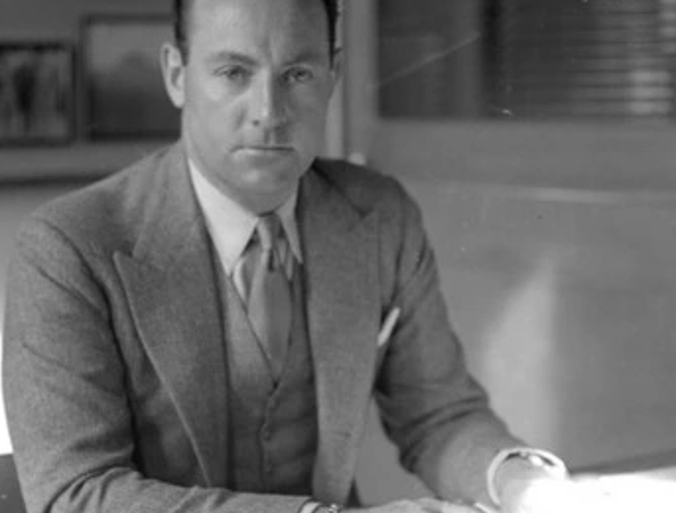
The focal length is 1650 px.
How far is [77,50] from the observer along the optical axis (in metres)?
3.73

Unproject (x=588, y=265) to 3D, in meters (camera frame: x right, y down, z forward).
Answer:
(0.54, 0.02, 3.54)

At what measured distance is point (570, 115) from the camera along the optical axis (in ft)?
11.7

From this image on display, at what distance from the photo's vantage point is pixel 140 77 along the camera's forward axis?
3.85m

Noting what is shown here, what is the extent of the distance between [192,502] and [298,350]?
0.44 m

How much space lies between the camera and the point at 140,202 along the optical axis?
226 centimetres

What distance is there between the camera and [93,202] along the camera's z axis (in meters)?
2.21

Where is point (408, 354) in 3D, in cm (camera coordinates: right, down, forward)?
(11, 15, 248)

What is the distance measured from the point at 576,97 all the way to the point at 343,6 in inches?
29.3

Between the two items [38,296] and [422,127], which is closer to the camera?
[38,296]

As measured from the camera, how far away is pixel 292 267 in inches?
92.8

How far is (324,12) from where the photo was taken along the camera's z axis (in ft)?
7.33

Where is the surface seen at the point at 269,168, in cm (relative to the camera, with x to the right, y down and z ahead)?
(-9, -12, 224)

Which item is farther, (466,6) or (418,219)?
(466,6)

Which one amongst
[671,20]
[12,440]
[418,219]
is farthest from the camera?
[671,20]

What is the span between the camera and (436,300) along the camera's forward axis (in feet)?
8.21

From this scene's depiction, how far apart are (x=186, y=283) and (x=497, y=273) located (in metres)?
1.63

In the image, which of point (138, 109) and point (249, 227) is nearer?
point (249, 227)

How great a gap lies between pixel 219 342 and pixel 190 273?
0.10 m

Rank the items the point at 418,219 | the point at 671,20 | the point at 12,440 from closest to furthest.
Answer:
the point at 12,440 → the point at 418,219 → the point at 671,20

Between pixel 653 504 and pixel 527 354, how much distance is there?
151 centimetres

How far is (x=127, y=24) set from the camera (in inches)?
150

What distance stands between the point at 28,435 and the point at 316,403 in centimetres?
48
